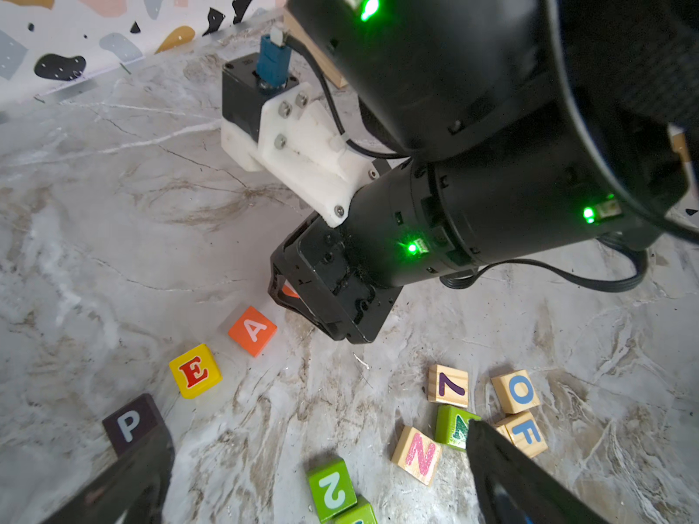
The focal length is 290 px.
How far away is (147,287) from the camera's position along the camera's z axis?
242mm

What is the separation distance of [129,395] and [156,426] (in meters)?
0.038

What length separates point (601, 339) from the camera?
1.128 feet

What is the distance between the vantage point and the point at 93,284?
23.2cm

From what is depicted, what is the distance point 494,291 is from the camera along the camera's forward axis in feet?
1.093

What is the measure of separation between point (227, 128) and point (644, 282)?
0.492m

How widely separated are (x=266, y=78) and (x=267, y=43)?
14 millimetres

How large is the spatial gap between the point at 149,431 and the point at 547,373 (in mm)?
359

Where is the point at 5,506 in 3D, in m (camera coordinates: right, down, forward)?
(-0.227, 0.150, 0.167)

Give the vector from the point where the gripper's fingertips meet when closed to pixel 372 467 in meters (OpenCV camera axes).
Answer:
(0.026, 0.102, 0.143)

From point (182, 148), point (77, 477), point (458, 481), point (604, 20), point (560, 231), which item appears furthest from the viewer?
point (182, 148)

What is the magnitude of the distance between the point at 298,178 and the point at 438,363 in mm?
216

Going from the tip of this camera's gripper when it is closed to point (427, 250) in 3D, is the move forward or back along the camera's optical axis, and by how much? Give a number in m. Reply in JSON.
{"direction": "forward", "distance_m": 0.038}

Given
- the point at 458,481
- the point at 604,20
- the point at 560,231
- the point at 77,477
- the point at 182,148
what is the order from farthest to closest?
the point at 182,148 > the point at 458,481 > the point at 77,477 > the point at 560,231 > the point at 604,20

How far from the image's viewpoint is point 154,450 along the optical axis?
0.076 meters

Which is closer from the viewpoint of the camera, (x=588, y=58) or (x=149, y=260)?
(x=588, y=58)

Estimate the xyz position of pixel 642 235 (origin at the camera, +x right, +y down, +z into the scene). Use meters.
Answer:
(0.089, -0.007, 0.099)

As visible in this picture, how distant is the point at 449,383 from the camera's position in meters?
0.266

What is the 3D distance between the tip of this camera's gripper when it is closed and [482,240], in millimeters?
87

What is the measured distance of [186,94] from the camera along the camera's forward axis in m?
0.333

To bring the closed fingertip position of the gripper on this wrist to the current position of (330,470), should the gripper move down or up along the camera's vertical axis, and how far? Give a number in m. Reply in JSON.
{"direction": "down", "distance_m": 0.092}

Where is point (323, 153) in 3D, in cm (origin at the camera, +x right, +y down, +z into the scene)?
(-1.4, -5.4, 15.8)

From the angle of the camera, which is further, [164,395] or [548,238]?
[164,395]

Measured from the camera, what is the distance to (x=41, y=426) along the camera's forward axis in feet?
0.616

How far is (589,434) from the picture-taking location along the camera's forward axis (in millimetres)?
297

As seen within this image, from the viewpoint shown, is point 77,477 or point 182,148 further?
point 182,148

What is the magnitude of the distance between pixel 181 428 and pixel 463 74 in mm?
262
